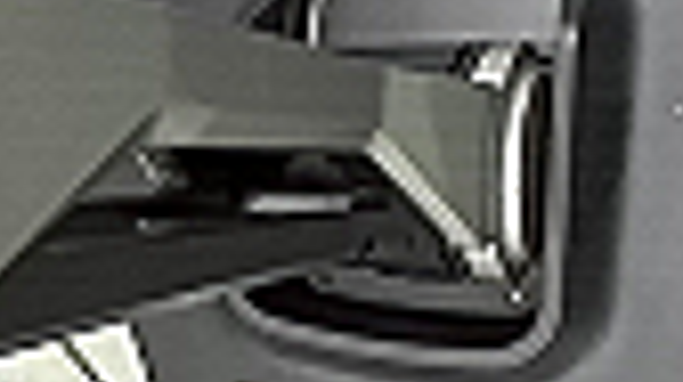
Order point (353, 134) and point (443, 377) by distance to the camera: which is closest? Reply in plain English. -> Pretty sure it's point (353, 134).
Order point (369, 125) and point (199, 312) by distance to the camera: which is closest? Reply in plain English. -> Pretty sure it's point (369, 125).
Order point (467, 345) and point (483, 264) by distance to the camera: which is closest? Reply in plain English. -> Pretty sure it's point (483, 264).
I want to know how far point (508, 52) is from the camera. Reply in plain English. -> Close to 13.2 in.
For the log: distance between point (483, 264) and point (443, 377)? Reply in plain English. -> ~4.3 in
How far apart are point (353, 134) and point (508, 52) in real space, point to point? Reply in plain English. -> Straight line: 4.9 in.
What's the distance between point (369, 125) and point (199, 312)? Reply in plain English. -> Close to 11.8 in.
